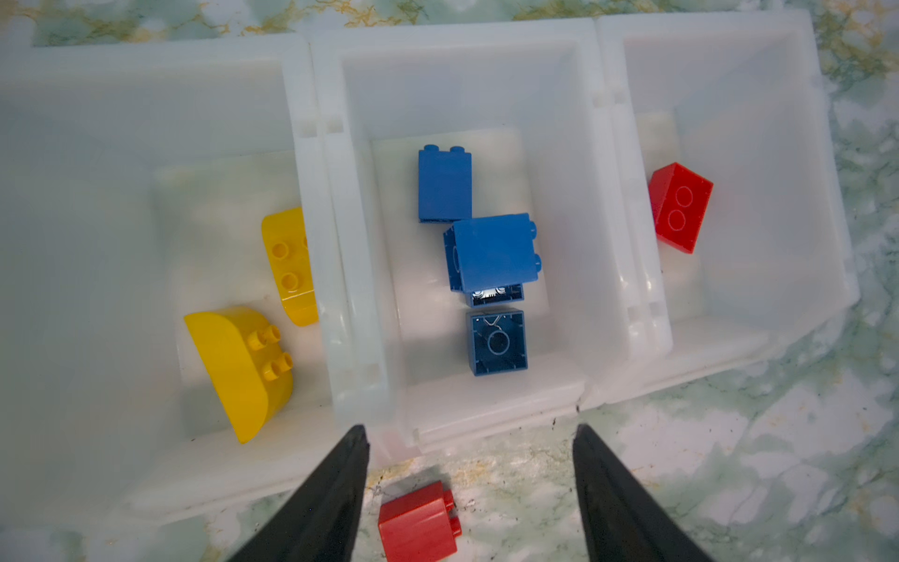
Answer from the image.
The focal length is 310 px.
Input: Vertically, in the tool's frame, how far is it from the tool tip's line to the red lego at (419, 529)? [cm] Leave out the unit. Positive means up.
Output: -12.2
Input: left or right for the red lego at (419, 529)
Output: left
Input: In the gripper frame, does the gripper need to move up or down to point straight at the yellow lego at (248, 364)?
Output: down
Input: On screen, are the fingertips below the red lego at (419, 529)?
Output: no
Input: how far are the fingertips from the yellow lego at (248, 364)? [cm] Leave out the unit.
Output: 12.0
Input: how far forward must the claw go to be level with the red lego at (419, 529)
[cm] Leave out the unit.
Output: 3.6
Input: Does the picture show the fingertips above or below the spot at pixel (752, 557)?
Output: above
